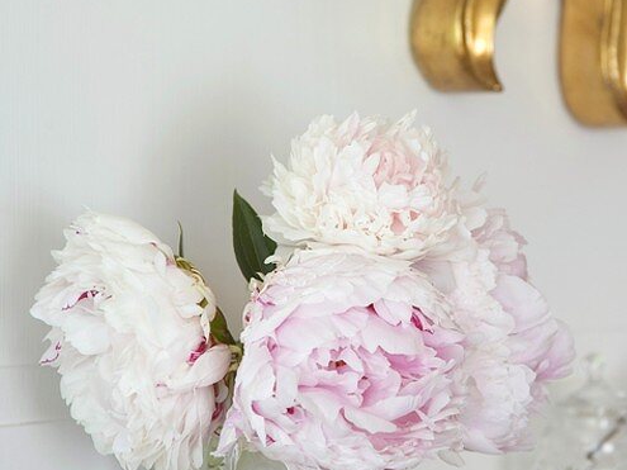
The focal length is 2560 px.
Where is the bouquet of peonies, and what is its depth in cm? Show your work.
Position in the image: (317, 324)
Edge pixels: (44, 357), (542, 299)
Size in pixels = √((542 − 44)² + (357 − 299)²) = 501 px
Physical size ≈ 24.8 cm
Distance from the camera = focal length × physical size ÷ size in pixels = 2560 × 24.8 ÷ 501 = 126.7 cm
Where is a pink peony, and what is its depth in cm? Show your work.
Position in the image: (498, 330)
Edge pixels: (475, 195), (517, 446)
Size in pixels = √((517 − 475)² + (446 − 195)²) = 254 px
Physical size ≈ 12.9 cm
Distance from the camera = focal length × physical size ÷ size in pixels = 2560 × 12.9 ÷ 254 = 130.0 cm
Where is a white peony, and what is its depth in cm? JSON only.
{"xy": [134, 343], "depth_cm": 125.6}
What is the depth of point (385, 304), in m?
1.230
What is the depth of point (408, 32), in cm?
154.9
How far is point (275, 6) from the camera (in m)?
1.475
